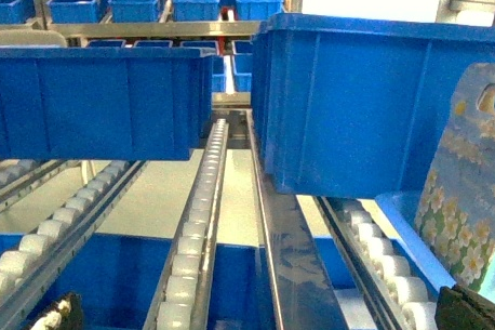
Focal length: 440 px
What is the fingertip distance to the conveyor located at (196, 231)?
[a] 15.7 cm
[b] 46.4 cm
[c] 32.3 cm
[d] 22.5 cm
[c] 32.3 cm
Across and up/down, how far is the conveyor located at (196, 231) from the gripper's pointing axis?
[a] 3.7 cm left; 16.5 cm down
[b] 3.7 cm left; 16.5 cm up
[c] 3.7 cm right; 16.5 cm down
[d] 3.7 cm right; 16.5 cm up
[a] 3.7 cm left; 16.5 cm down
